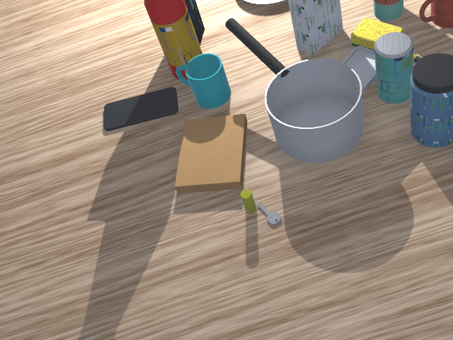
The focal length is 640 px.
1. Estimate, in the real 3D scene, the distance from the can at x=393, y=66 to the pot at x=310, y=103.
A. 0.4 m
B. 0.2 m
B
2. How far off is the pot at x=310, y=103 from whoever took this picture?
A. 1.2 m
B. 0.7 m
A
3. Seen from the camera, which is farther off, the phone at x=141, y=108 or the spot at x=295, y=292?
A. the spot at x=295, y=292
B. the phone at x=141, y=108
B
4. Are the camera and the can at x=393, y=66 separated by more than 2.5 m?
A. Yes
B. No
B
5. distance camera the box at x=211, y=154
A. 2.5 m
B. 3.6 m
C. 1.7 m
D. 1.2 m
D
